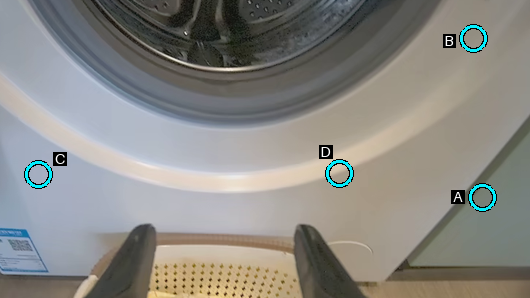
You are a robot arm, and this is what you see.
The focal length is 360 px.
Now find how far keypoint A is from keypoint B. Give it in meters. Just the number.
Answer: 0.212
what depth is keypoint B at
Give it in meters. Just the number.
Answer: 0.322
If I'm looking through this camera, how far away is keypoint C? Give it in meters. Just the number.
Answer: 0.346
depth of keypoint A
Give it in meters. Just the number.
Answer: 0.447
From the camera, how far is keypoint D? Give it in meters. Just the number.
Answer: 0.393
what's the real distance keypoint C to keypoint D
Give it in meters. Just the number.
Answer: 0.315
